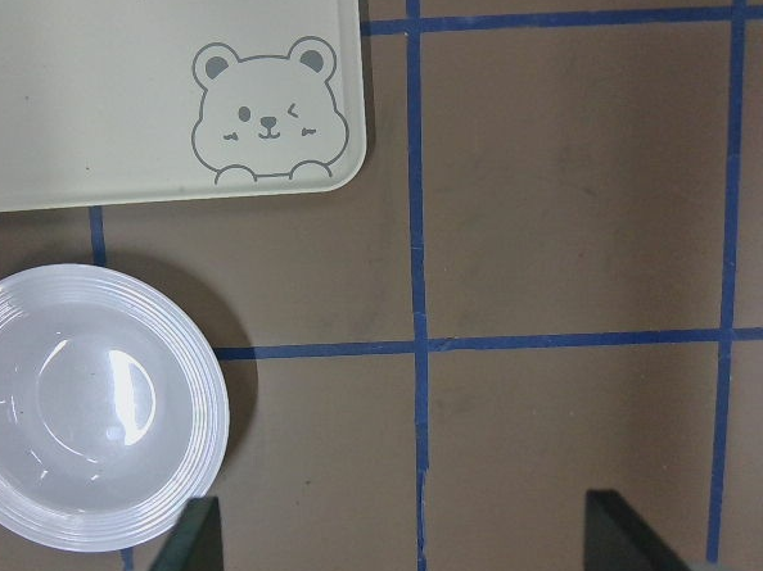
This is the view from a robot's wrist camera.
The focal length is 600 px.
Prompt: Operator question: is the tray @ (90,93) to the gripper's left in this view? Answer yes or no.
Response: Yes

Prompt: Tool tip moves 120 mm along its heading. Still short of the tray afterwards? Answer yes or no.
Response: Yes

Prompt: Determine how far the end effector tips are from the round plate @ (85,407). Use a full sentence.
Response: Measured at the fingertips, my distance to the round plate is 388 mm.

Prompt: What vertical correction in the tool frame aligns the tool tip with the tray? Use a full sentence.
Response: In the eye-in-hand camera, the up/down gap between the gripper's aim and the tray is 172 mm up.

